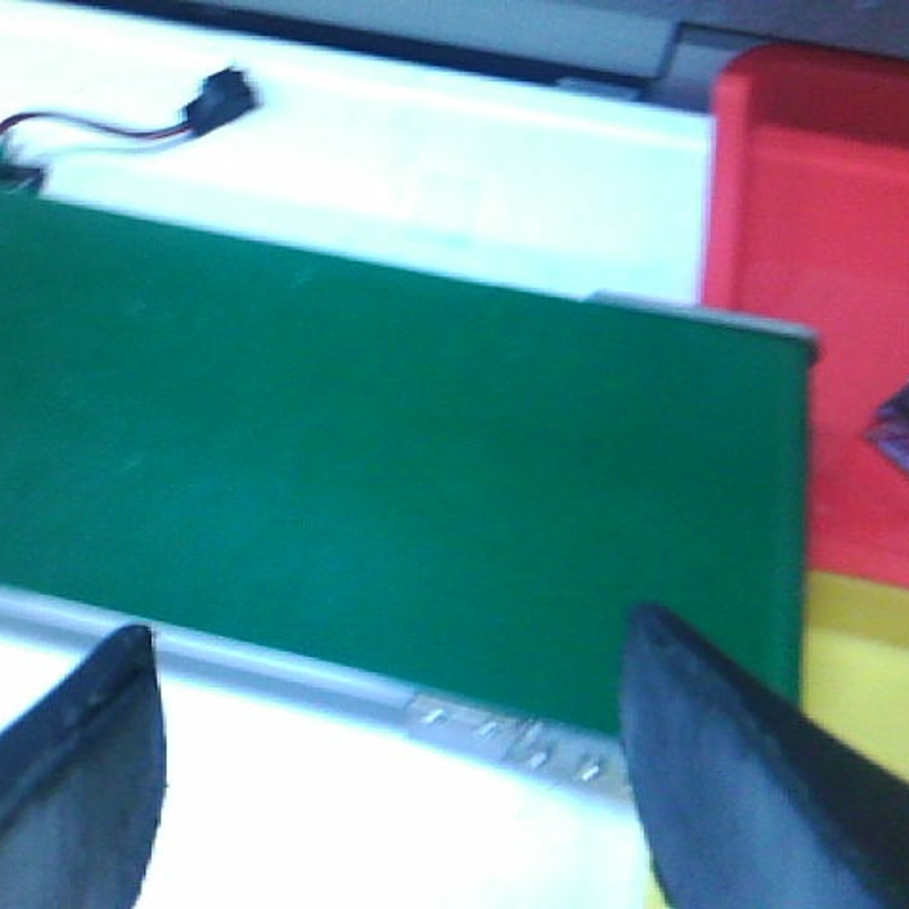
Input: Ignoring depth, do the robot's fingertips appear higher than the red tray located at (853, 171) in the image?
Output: no
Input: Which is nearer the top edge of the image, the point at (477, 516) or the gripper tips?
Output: the point at (477, 516)
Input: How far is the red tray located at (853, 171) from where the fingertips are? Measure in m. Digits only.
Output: 0.421
